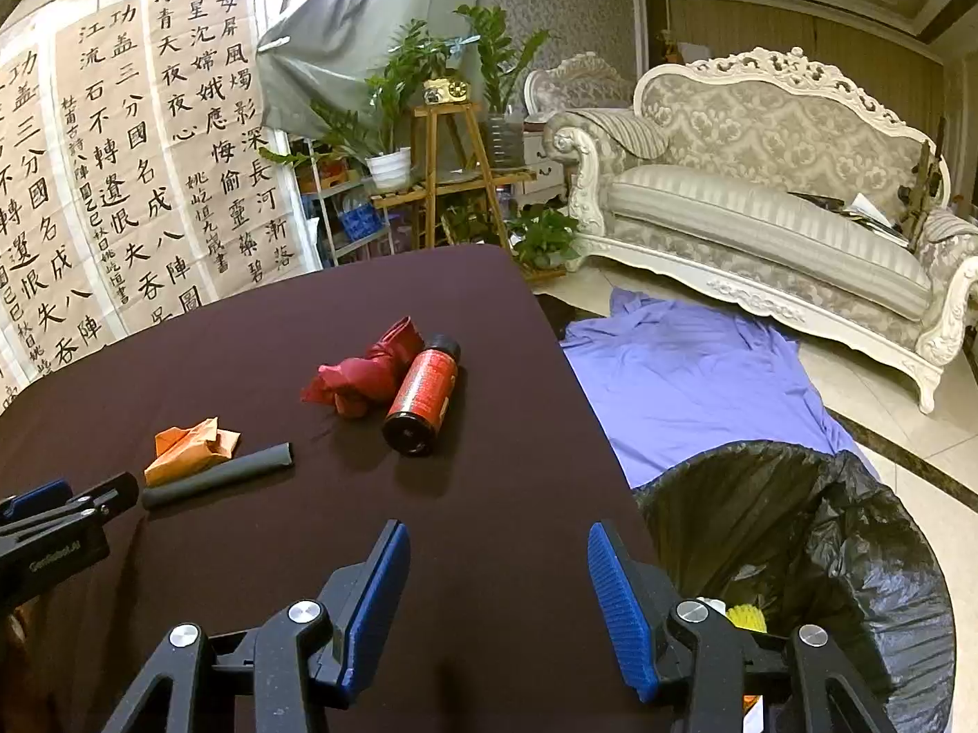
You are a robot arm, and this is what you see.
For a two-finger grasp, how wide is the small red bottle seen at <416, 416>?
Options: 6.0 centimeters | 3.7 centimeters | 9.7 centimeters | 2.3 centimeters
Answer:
2.3 centimeters
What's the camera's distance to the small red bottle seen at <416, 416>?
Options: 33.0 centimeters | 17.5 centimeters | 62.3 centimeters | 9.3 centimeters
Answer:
17.5 centimeters
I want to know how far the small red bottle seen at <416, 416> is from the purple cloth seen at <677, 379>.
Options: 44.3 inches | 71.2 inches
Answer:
44.3 inches
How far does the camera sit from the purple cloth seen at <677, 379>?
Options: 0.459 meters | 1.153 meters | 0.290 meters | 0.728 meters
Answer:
1.153 meters
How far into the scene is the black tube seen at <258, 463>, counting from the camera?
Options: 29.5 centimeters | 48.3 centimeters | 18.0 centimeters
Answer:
18.0 centimeters
